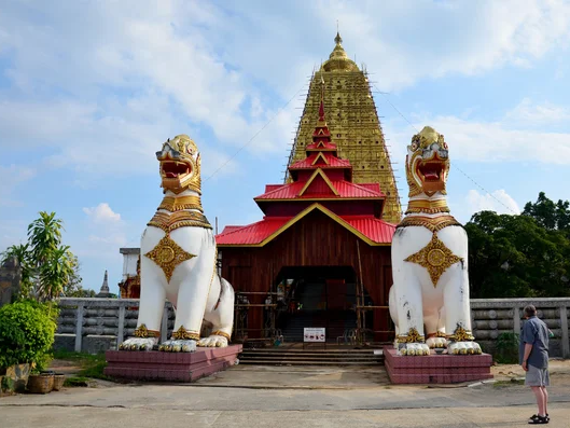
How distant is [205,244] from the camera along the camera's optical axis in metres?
9.58

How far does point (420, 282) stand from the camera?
9.05 m

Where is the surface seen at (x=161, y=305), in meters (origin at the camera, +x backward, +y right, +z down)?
(-9.41, -2.23, 1.65)

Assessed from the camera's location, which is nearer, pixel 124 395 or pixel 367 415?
pixel 367 415

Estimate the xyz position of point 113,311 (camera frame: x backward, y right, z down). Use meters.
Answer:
(-13.91, -4.54, 2.57)

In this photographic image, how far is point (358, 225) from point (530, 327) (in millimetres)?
9767

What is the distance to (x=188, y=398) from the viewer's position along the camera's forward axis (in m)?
6.98

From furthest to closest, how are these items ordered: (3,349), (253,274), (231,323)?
(253,274)
(231,323)
(3,349)

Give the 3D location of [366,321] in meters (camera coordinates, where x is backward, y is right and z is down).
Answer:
(-17.44, 2.76, 3.63)

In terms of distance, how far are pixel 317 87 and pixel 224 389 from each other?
953 inches

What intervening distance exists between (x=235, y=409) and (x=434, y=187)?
539cm

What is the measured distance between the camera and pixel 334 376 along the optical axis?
32.3ft

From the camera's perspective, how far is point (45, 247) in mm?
9714

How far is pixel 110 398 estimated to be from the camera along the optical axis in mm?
6986

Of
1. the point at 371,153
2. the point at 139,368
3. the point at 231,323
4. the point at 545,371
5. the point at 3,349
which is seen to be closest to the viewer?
the point at 545,371

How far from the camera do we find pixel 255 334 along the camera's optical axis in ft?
46.6

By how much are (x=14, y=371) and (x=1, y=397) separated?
1.20 ft

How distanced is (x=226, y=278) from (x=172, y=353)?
581 cm

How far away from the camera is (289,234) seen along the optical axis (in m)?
14.7

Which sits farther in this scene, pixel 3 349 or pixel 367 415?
pixel 3 349

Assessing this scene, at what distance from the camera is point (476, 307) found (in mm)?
12947

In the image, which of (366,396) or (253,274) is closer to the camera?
(366,396)

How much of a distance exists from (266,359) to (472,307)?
5334mm
